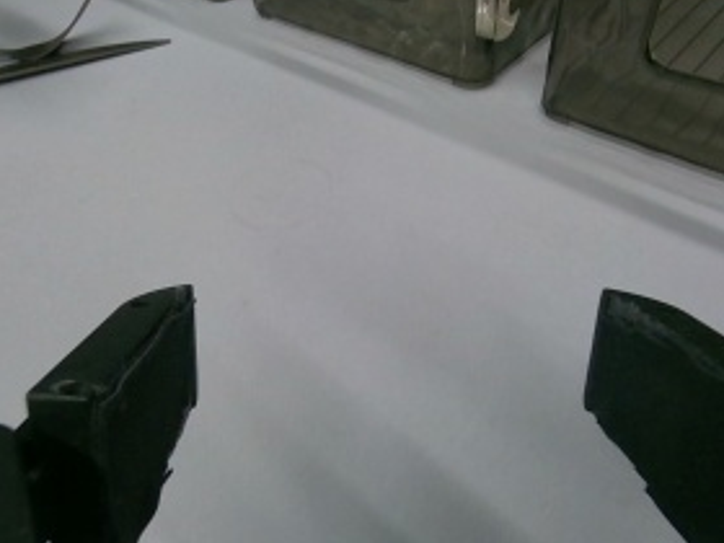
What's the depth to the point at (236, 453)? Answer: 146 millimetres
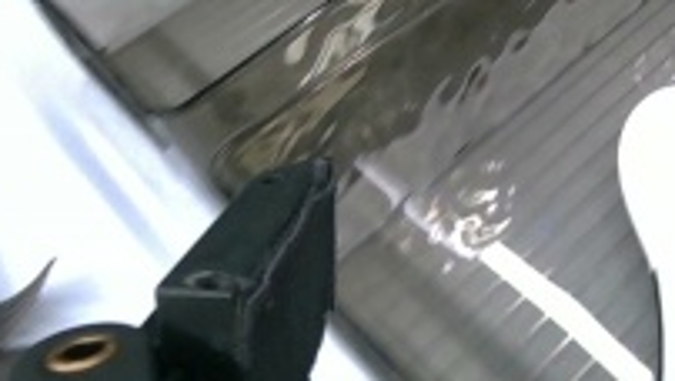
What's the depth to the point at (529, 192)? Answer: 256 millimetres
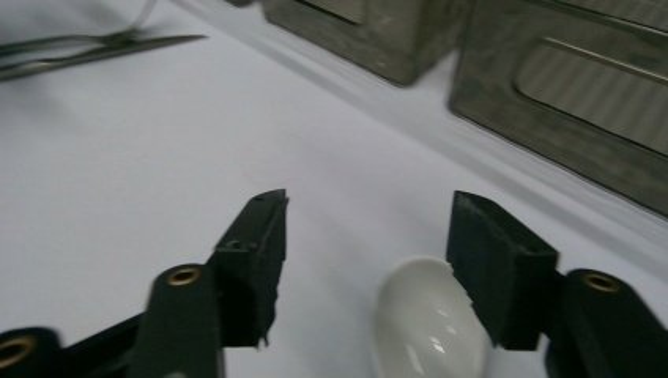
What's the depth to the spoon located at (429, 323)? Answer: 142 millimetres
